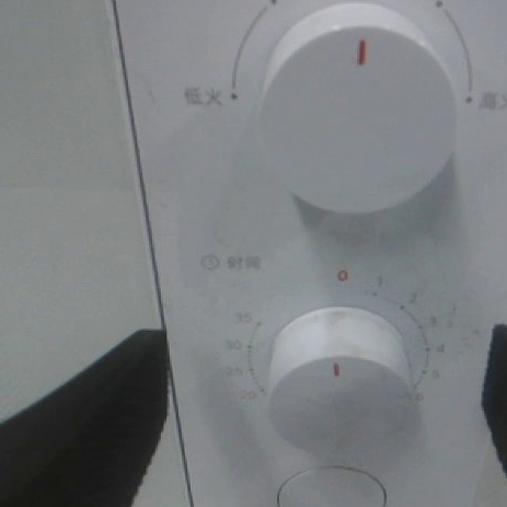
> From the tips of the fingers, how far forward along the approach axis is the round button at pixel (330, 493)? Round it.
Roughly 3 cm.
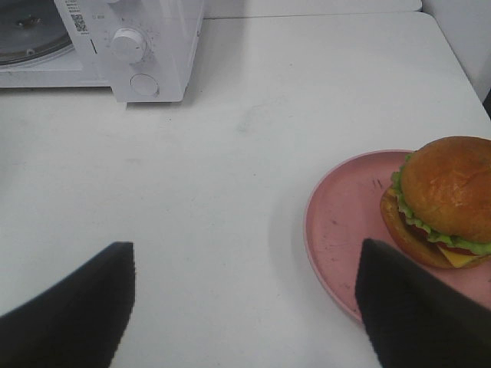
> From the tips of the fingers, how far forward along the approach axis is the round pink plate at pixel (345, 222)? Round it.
Roughly 25 cm.
